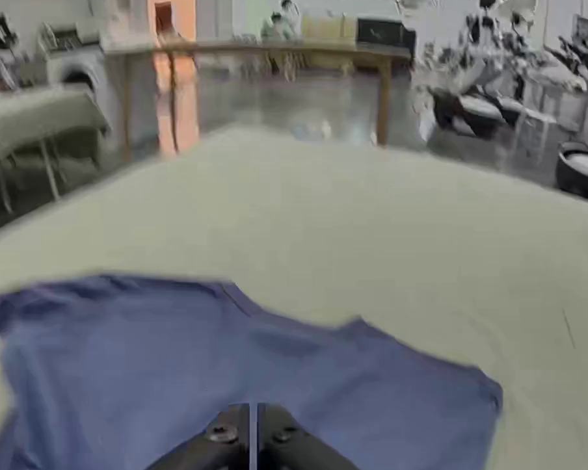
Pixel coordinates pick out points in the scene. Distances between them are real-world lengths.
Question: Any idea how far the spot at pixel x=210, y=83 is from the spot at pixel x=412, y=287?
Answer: around 243.0 in

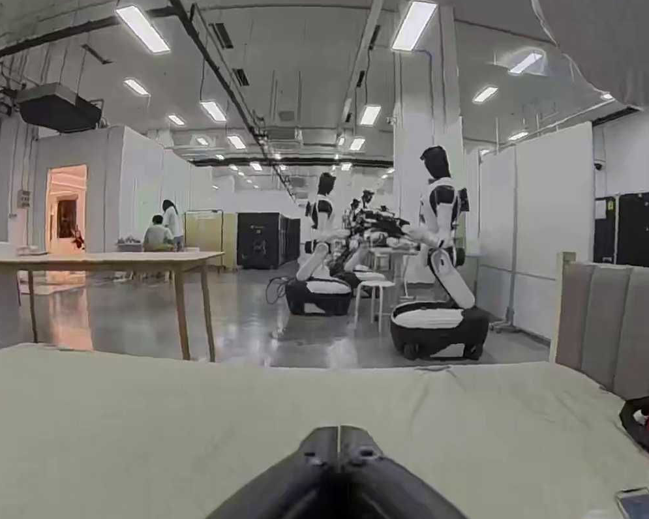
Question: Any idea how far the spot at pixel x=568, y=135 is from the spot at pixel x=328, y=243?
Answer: around 100.8 in

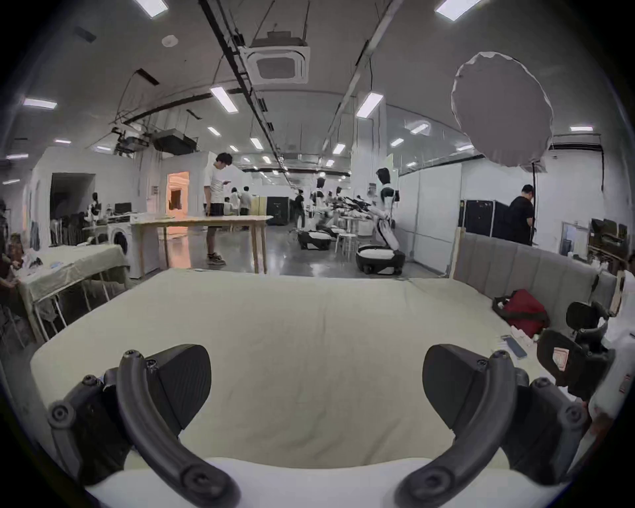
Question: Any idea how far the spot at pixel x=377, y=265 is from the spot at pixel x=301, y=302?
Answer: around 76.7 in

